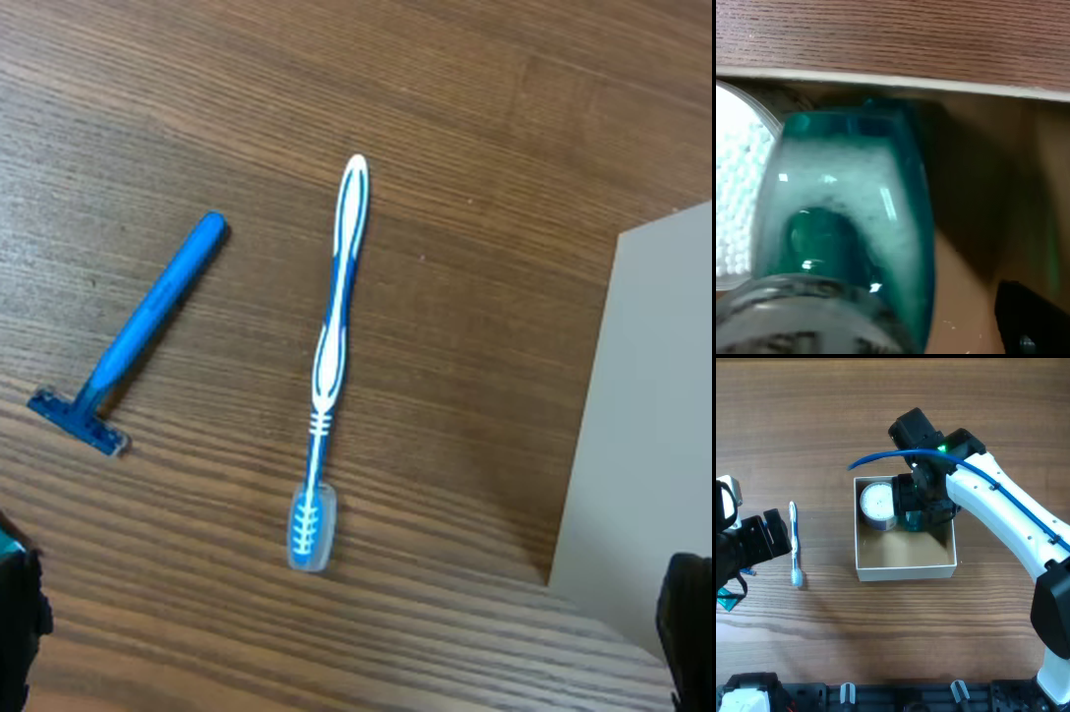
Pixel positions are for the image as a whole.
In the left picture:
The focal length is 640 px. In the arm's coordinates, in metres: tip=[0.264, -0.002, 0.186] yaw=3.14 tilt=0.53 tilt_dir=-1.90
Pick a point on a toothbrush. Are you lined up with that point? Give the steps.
Toothbrush: pixel (328, 356)
Where the gripper would land: (269, 453)
Offset right in the image ~ 0.025 m
Offset up in the image ~ 0.043 m
Image right, in the arm's axes = (cos(yaw), sin(yaw)) = (cos(3.14), sin(3.14)) = (-1.000, 0.002)
Image up, in the arm's axes = (-sin(yaw), cos(yaw)) = (-0.002, -1.000)
Move = offset right * image right + offset up * image up = 0.025 * (-1.000, 0.002) + 0.043 * (-0.002, -1.000) = (-0.025, -0.043) m
Target = tip + move = (0.264, -0.002) + (-0.025, -0.043) = (0.239, -0.045) m
Length of the move = sqrt((-0.025)**2 + (-0.043)**2) = 0.050 m
Lined up (within 0.02 m)? 0.050 >= 0.02, so no
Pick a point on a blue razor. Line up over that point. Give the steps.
Blue razor: pixel (143, 320)
Where the gripper would land: (269, 453)
Offset right in the image ~ -0.054 m
Offset up in the image ~ 0.056 m
Image right, in the arm's axes = (cos(yaw), sin(yaw)) = (cos(3.14), sin(3.14)) = (-1.000, 0.002)
Image up, in the arm's axes = (-sin(yaw), cos(yaw)) = (-0.002, -1.000)
Move = offset right * image right + offset up * image up = -0.054 * (-1.000, 0.002) + 0.056 * (-0.002, -1.000) = (0.054, -0.056) m
Target = tip + move = (0.264, -0.002) + (0.054, -0.056) = (0.318, -0.058) m
Length of the move = sqrt(0.054**2 + (-0.056)**2) = 0.078 m
Lined up to begin with (within 0.02 m)? 0.078 >= 0.02, so no
